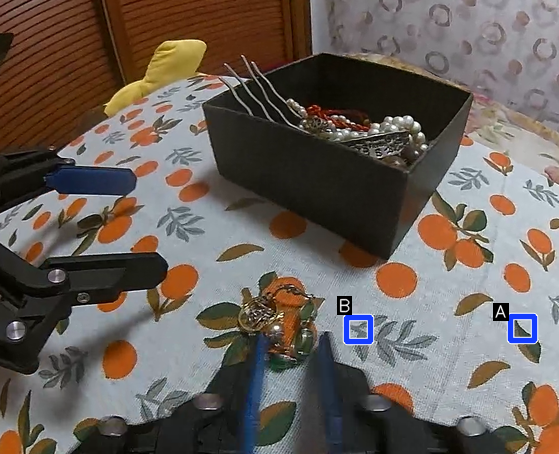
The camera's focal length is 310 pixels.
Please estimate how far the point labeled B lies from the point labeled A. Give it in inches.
3.4
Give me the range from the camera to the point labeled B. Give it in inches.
5.1
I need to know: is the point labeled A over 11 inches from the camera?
no
